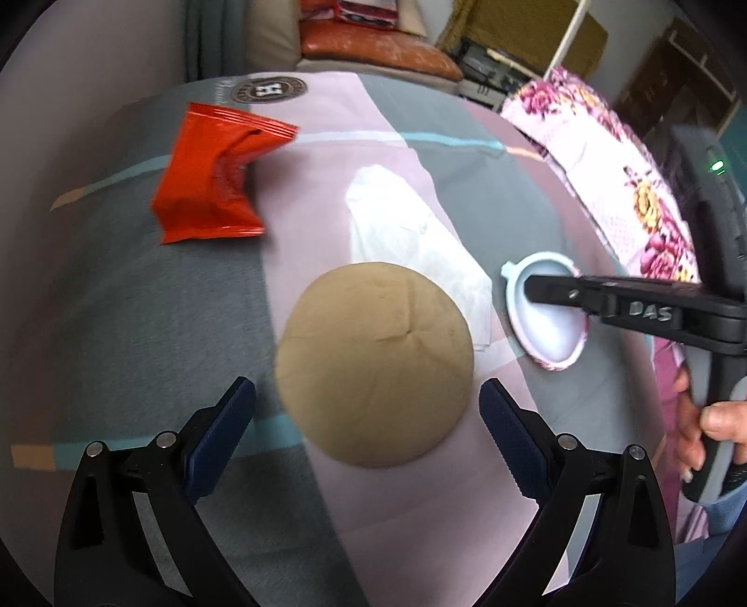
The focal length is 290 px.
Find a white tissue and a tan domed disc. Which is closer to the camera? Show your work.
White tissue: pixel (406, 234), depth ≈ 17.3 cm
Tan domed disc: pixel (374, 369), depth ≈ 10.5 cm
Depths: 10.5 < 17.3
Answer: tan domed disc
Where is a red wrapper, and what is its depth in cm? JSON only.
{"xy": [210, 182], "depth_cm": 11.3}
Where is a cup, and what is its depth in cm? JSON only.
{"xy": [546, 332], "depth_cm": 15.7}
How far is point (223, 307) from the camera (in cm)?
13.2
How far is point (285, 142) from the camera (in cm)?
14.9
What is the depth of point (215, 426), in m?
0.076
